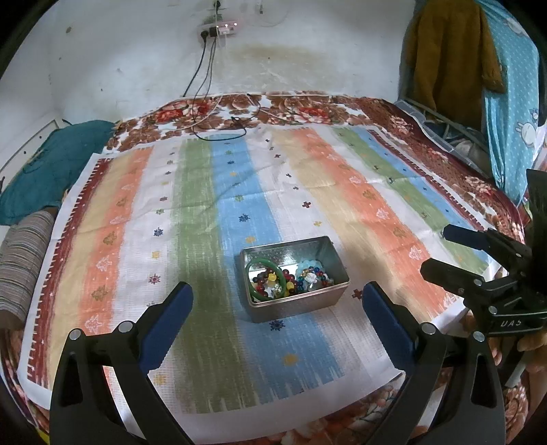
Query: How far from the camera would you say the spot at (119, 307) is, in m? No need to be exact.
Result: around 0.26 m
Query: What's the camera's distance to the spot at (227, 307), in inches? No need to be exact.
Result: around 12 in
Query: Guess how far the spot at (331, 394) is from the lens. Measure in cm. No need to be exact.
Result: around 20 cm
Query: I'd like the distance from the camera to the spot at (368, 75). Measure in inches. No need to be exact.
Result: around 37 in
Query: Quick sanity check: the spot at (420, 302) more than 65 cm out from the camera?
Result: no
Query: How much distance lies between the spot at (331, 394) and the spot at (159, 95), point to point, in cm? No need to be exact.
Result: around 120 cm
